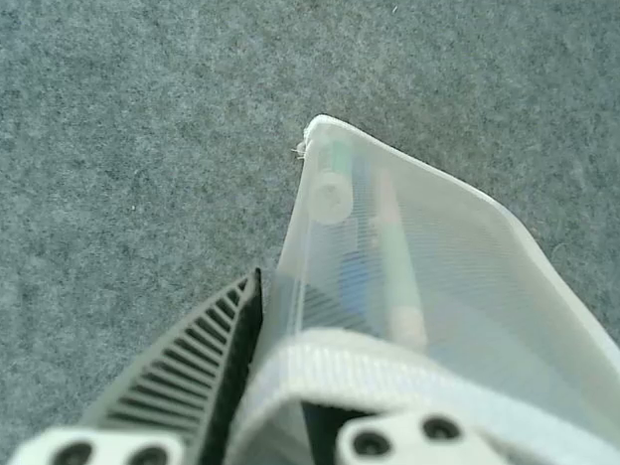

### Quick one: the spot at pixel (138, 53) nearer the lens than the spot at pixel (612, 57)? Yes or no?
yes

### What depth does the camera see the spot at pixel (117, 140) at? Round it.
9 in

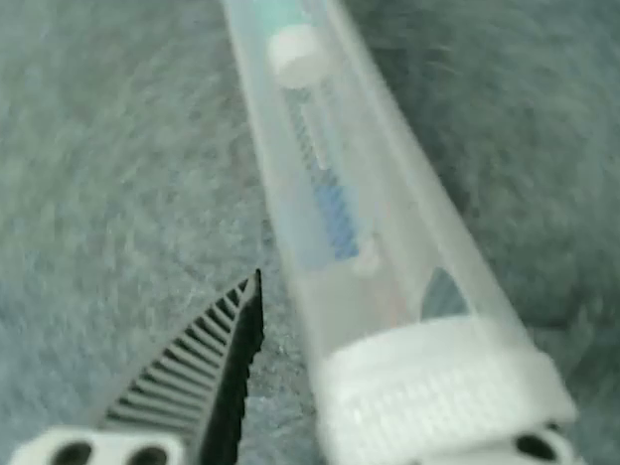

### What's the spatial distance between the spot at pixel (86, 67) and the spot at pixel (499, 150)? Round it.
10 in

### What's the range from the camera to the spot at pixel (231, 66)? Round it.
10 in

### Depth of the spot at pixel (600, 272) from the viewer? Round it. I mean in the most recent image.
10 in

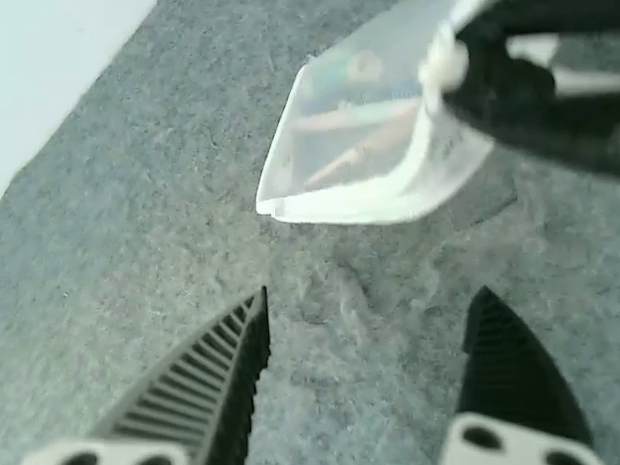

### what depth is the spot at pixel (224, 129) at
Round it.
15 in

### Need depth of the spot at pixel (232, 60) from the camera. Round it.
16 in

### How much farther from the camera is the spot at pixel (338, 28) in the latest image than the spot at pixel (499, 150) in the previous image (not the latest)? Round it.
4 in

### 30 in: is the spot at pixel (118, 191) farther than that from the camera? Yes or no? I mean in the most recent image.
no

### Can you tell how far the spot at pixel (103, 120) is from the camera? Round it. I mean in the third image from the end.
9 in

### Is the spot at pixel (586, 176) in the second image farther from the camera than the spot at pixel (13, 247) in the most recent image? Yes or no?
no

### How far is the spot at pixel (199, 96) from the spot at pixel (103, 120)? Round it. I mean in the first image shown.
2 in

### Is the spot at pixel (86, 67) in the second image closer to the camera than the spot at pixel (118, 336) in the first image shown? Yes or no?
no

